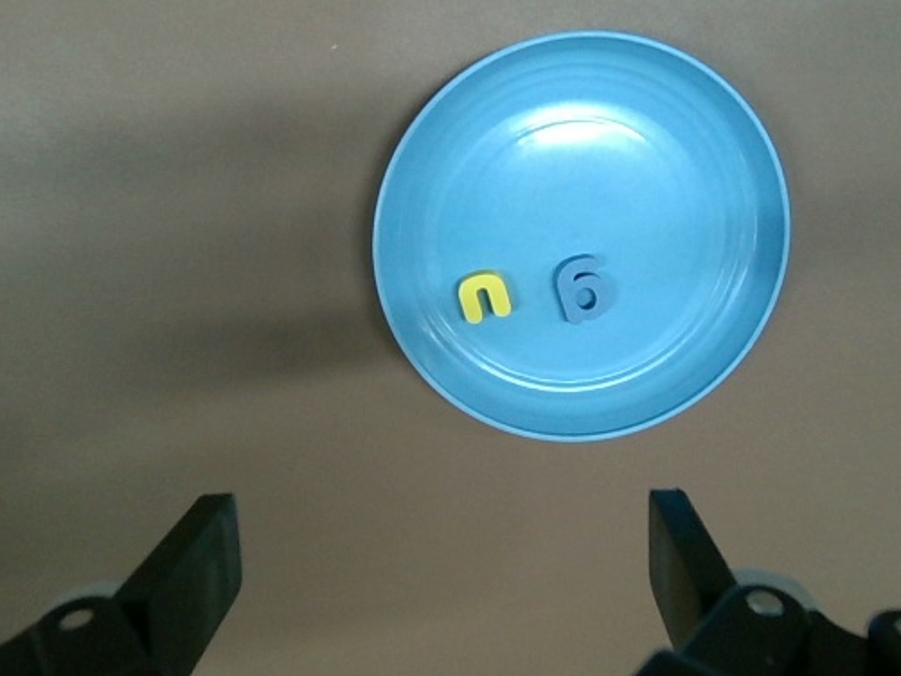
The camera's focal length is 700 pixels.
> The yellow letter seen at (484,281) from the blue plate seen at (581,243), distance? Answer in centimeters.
About 5.2 centimeters apart.
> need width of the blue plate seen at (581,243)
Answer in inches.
I'd say 7.7 inches.
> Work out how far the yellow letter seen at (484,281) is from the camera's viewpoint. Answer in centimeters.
It's roughly 34.2 centimeters from the lens.
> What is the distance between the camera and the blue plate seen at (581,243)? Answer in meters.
Depth: 0.346 meters.
